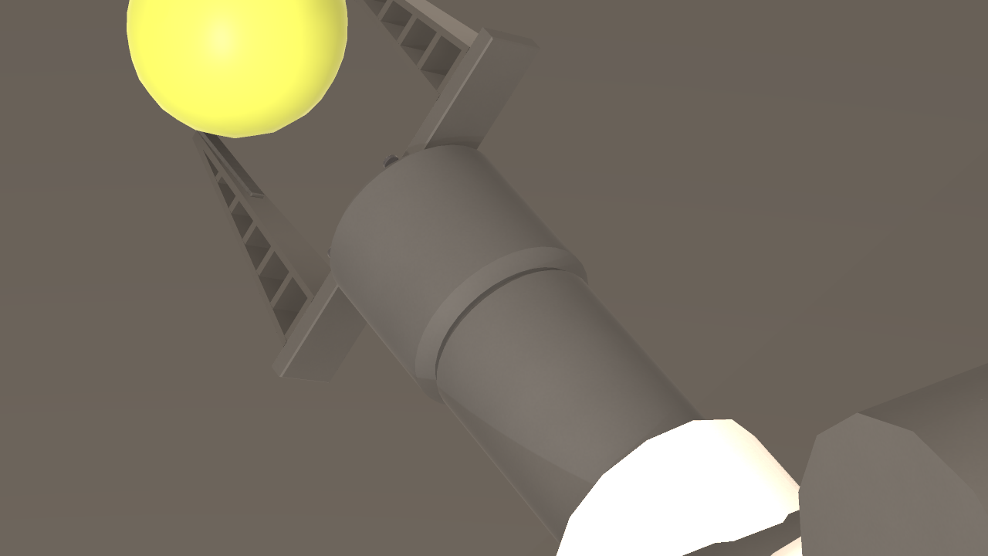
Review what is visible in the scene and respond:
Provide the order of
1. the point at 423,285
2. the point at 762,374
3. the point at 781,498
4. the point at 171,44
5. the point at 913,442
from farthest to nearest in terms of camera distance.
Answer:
the point at 762,374 → the point at 171,44 → the point at 423,285 → the point at 781,498 → the point at 913,442

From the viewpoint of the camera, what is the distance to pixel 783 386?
2.430 metres

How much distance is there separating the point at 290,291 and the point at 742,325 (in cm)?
155.0

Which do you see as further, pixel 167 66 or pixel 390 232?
pixel 167 66

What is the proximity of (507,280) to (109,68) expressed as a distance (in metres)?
1.934

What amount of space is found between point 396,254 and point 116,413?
152.6cm

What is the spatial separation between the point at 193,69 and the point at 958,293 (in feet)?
5.352

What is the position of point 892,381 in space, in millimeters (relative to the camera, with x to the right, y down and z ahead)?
(315, 81, 2436)

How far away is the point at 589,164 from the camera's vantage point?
8.747 ft

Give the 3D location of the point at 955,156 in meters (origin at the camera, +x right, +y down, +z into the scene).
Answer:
(0.402, -0.106, 2.680)

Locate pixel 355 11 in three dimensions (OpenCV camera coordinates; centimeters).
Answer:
(-12.9, -24.7, 285.8)

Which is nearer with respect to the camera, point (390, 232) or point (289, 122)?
point (390, 232)

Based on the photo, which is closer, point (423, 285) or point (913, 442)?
point (913, 442)

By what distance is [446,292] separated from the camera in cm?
88.5

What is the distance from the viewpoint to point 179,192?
2.630 m

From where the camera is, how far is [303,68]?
0.973 metres

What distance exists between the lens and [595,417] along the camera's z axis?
850mm

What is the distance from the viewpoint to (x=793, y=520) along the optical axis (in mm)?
814

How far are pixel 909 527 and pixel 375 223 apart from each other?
0.320 meters

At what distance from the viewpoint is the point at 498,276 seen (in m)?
0.886

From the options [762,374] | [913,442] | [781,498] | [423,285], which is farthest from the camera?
[762,374]

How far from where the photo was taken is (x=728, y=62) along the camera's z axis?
2.794 metres

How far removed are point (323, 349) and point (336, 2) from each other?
11.2 cm
